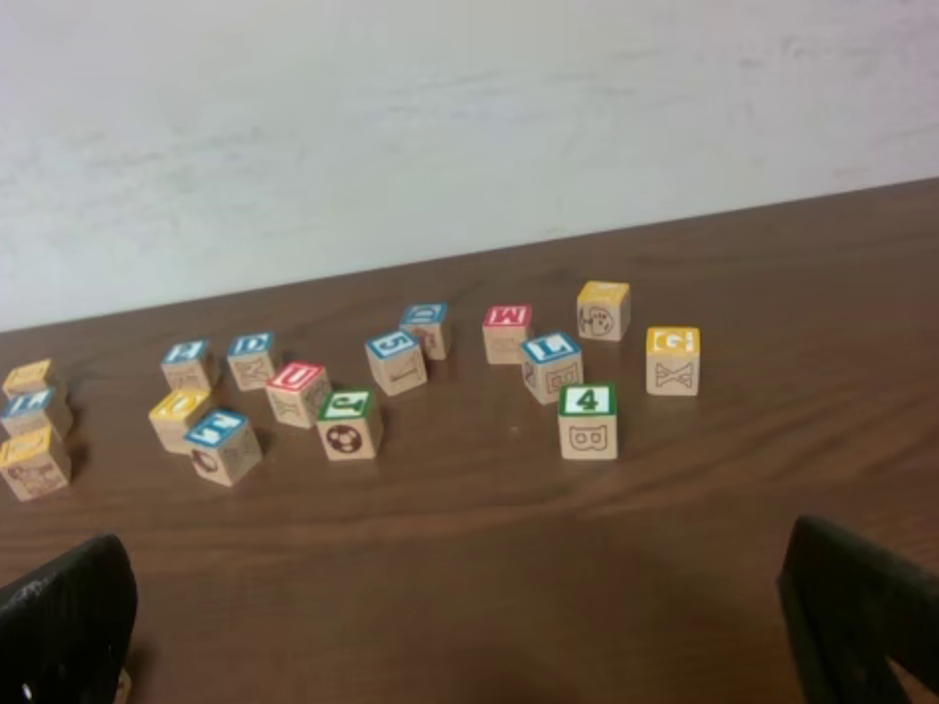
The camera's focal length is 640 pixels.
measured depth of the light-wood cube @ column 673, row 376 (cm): 38.0
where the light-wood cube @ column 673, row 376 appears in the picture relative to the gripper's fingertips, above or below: above
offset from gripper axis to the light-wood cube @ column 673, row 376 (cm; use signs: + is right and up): 13.4, -9.9
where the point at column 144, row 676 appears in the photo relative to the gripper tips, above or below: below
